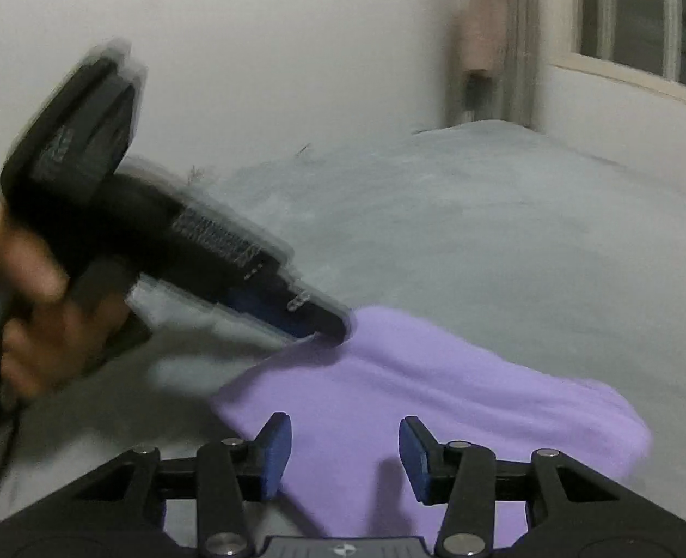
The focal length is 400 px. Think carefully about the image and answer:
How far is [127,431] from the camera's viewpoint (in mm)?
200

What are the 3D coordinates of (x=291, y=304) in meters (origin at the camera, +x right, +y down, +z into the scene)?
(-0.025, 0.012, 0.197)

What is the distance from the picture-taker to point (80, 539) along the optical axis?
4.6cm

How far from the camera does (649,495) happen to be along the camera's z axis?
0.160m

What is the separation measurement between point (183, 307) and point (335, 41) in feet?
5.491

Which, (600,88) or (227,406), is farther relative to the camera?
(600,88)

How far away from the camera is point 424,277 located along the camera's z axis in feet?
1.211

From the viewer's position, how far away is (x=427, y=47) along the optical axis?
2151 mm

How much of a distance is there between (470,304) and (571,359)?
9.8 centimetres

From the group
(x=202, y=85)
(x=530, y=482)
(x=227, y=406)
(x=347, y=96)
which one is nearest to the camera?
(x=530, y=482)

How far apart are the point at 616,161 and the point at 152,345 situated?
2.646 m

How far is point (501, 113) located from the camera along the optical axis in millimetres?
2258

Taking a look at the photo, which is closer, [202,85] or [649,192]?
[649,192]

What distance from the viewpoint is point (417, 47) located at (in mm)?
2072

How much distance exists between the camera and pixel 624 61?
6.010ft

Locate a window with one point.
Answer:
(668, 17)

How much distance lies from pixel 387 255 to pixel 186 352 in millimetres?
218

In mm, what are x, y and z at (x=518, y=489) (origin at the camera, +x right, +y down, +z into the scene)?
(41, 47, 78)

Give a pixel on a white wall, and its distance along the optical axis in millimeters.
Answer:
[287,60], 1431 millimeters
